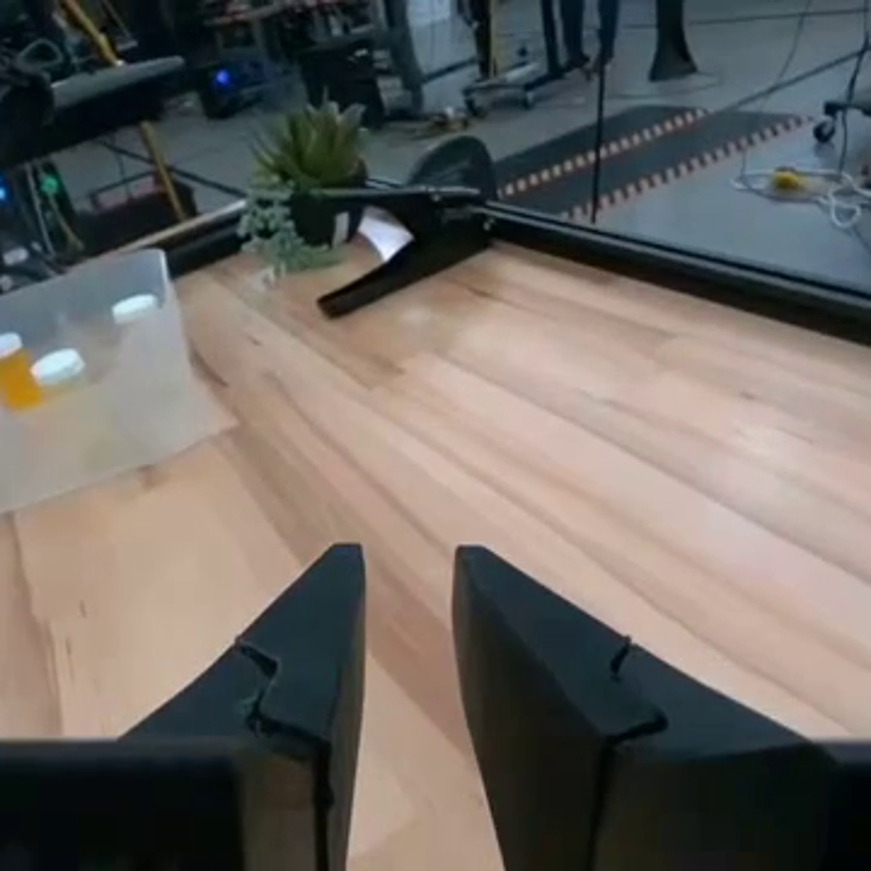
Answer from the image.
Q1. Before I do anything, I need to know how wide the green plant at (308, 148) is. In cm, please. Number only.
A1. 8.9

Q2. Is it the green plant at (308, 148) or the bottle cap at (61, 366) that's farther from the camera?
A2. green plant

